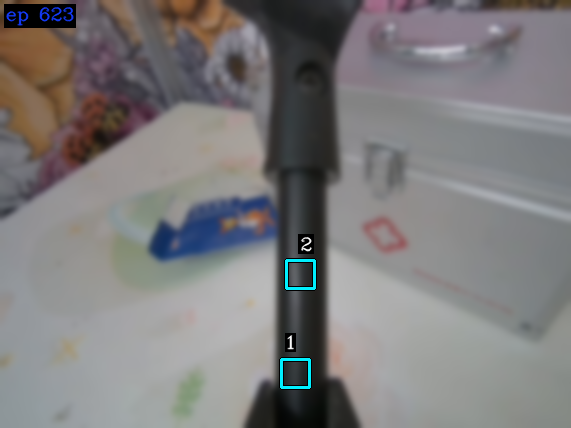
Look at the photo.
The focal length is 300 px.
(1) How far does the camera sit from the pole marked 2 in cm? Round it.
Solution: 9
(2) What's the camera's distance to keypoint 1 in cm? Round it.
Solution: 8
